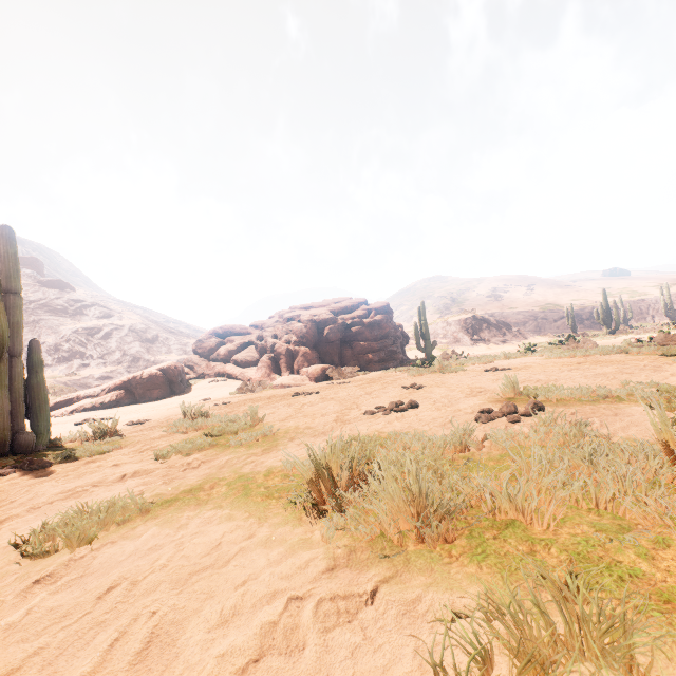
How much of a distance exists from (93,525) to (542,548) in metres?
2.46

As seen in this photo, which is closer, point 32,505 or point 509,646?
point 509,646

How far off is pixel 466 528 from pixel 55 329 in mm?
54944

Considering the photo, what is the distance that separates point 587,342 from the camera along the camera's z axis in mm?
17734

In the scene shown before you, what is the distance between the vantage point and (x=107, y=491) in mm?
2938

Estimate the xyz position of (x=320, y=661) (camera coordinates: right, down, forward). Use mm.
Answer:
(-52, 957, 1000)

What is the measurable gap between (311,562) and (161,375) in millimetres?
14057

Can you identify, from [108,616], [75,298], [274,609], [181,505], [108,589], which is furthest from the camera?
[75,298]

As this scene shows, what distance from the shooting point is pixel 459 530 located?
159 centimetres

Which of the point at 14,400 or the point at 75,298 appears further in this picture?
the point at 75,298

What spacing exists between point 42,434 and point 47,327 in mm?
48848

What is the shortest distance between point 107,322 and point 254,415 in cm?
5243

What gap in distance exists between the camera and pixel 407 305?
73312 millimetres

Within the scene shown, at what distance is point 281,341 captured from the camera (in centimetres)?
1650

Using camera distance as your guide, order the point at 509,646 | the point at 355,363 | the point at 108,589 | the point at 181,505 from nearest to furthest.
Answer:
the point at 509,646 → the point at 108,589 → the point at 181,505 → the point at 355,363

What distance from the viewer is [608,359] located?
7734mm

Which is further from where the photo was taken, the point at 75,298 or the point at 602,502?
the point at 75,298

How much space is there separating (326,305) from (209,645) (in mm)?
20372

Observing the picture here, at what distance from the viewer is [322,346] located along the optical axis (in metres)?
16.3

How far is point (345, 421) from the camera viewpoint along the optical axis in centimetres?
469

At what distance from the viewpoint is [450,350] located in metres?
27.2

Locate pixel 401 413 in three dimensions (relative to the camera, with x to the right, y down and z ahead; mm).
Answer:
(866, 1024, 4582)

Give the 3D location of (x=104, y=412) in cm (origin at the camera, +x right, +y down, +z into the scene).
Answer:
(-779, 248, 1126)
